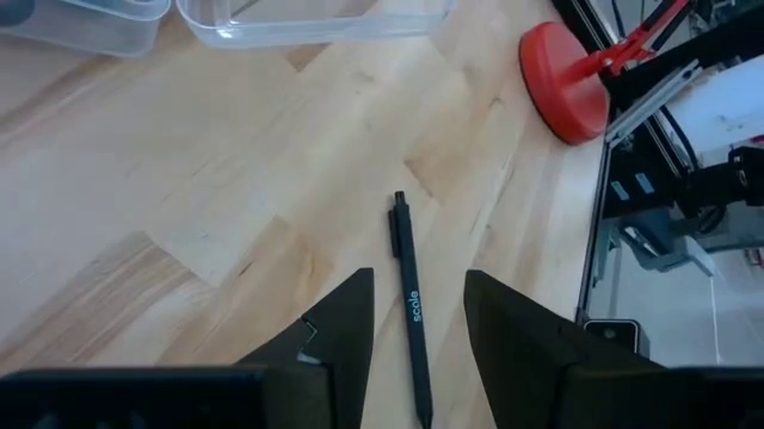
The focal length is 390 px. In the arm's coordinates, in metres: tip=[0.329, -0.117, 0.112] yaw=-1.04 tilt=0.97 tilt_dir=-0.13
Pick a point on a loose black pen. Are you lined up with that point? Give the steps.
Loose black pen: pixel (410, 303)
Where the gripper would land if lowered vertically: (261, 316)
Gap right in the image ≈ 0.087 m
Gap up in the image ≈ 0.014 m
Image right, in the arm's axes = (cos(yaw), sin(yaw)) = (cos(-1.04), sin(-1.04)) = (0.506, -0.862)
Image up, in the arm's axes = (-sin(yaw), cos(yaw)) = (0.862, 0.506)
Move = gap right · image right + gap up · image up = 0.087 · (0.506, -0.862) + 0.014 · (0.862, 0.506) = (0.056, -0.068) m
Target = tip + move = (0.329, -0.117) + (0.056, -0.068) = (0.385, -0.185) m
Length of the move = √(0.056² + (-0.068)²) = 0.088 m
Lined up (within 0.02 m)? 0.088 ≥ 0.02, so no
